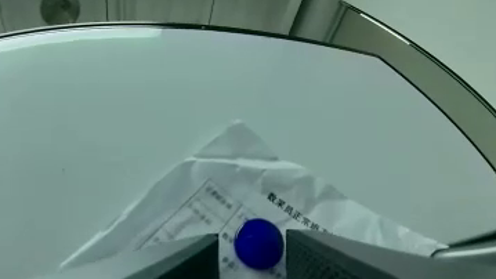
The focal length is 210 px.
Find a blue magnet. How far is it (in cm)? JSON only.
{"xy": [259, 245], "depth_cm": 10.5}
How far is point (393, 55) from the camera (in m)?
1.30
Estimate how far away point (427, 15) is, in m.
0.88
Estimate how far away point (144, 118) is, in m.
0.16
